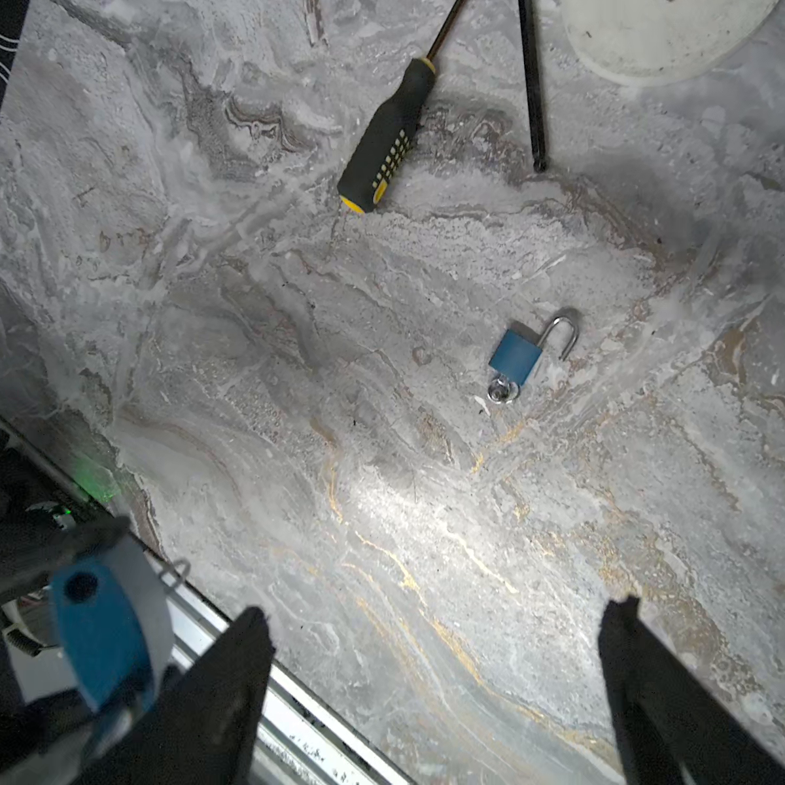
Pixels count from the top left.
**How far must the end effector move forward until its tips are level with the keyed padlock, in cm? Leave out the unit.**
18.1

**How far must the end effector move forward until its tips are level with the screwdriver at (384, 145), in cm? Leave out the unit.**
24.2

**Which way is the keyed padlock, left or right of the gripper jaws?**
right

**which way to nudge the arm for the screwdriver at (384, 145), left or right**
left

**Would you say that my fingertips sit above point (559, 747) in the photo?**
yes

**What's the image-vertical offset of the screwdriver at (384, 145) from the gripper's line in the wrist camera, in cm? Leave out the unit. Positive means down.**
-8.8

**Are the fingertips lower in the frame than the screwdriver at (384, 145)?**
yes

